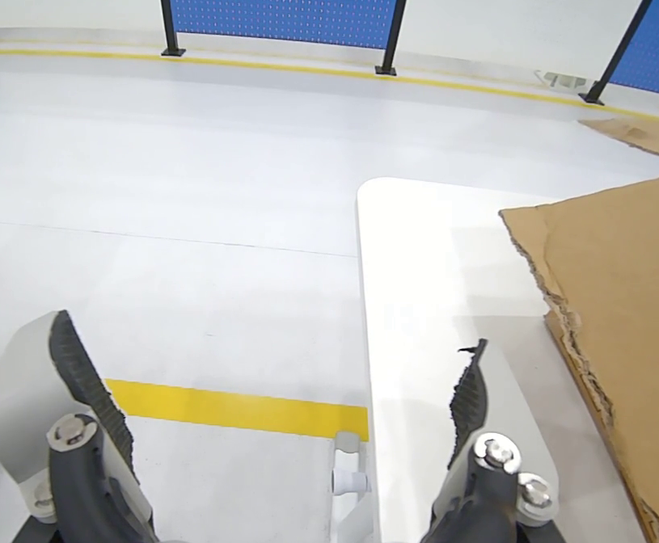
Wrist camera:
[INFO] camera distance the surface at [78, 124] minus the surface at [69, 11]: -2 feet.
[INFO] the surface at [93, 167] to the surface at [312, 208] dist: 3 feet.
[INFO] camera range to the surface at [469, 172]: 6 feet.
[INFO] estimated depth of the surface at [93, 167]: 5 feet.
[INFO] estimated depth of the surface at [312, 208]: 5 feet.
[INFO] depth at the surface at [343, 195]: 5 feet.
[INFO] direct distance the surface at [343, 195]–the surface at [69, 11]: 7 feet.
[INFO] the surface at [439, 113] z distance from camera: 8 feet.
